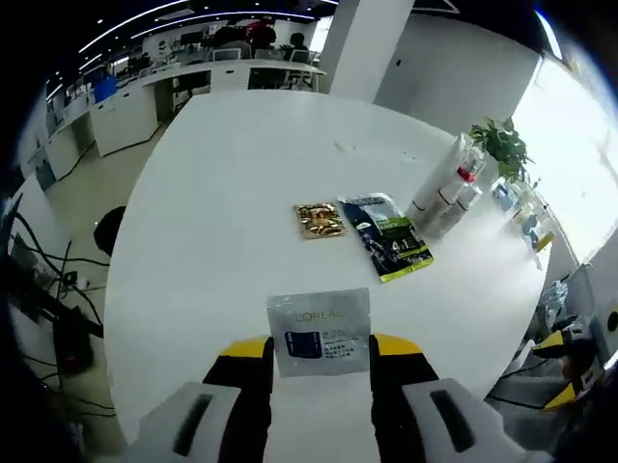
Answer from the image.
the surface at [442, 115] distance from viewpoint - 193 cm
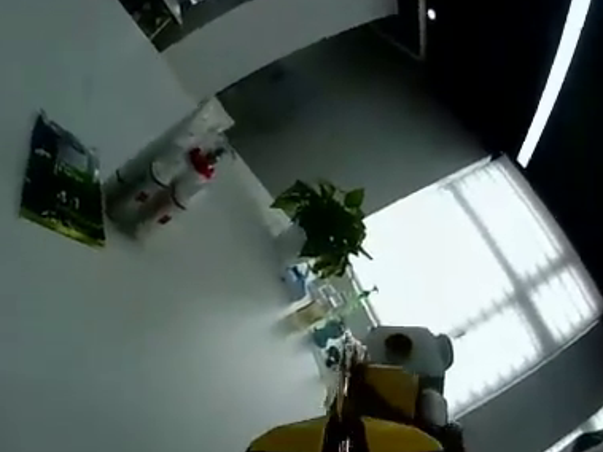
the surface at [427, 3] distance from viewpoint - 243 cm
